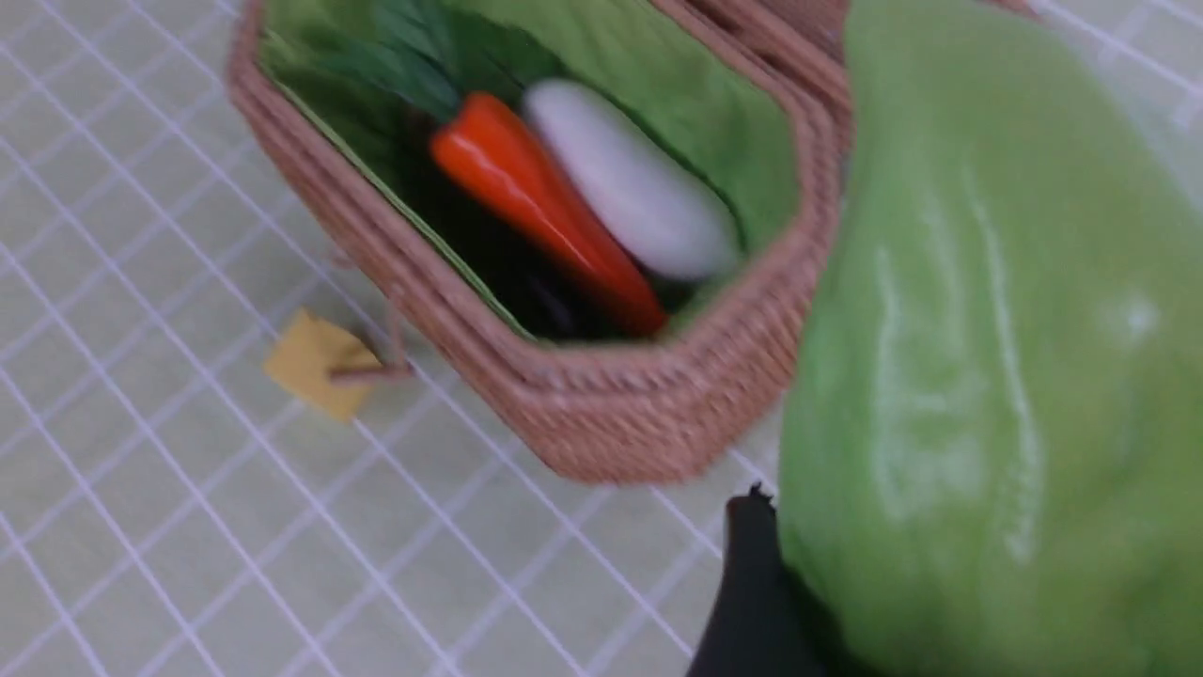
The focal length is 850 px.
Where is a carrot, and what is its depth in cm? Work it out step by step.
Location: (486, 149)
Edge pixels: (454, 119), (666, 316)
Apparent span = sqrt((666 - 454)**2 + (316 - 119)**2) = 289 px
Real span ~ 12.6 cm
Distance = focal length * real span / apparent span = 850 * 12.6 / 289 = 37.1 cm
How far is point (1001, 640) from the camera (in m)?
0.074
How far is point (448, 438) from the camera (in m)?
0.429
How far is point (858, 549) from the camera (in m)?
0.081
